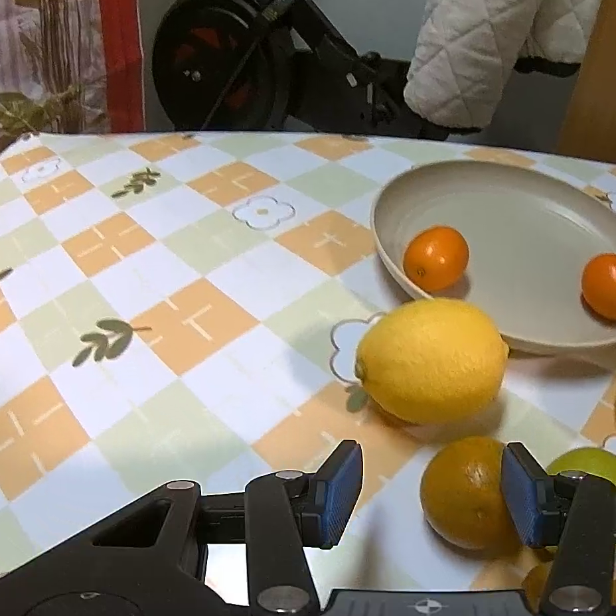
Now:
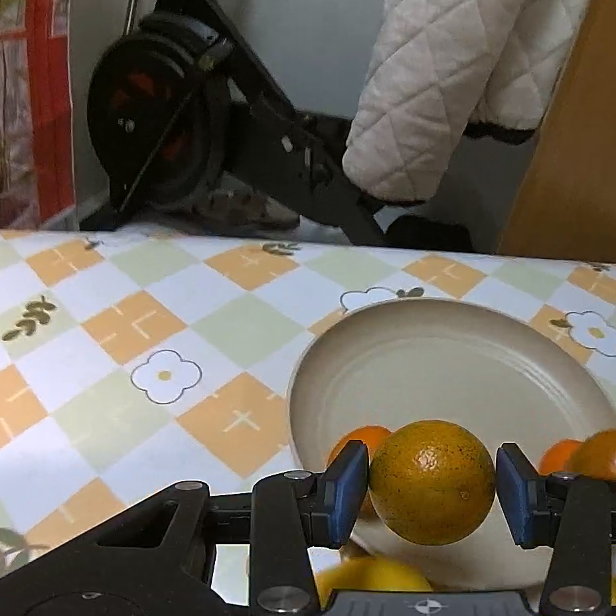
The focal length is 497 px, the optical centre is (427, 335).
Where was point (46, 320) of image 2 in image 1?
[152, 182]
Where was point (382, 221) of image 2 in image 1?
hidden
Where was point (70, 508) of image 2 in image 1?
[174, 299]
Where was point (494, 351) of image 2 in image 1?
[542, 205]
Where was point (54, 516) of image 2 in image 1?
[158, 306]
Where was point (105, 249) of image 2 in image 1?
[202, 138]
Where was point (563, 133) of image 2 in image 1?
[603, 57]
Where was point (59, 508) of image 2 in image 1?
[164, 300]
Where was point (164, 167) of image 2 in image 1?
[230, 113]
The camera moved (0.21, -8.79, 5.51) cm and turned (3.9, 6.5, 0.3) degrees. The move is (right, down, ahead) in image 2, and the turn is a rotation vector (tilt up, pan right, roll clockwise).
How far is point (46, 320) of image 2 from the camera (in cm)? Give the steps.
In image 1: (152, 182)
Lens distortion: too large to triangulate
Estimated depth ≈ 26.4 cm
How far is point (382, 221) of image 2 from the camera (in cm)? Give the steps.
In image 1: hidden, so can't triangulate
Estimated depth ≈ 124.0 cm
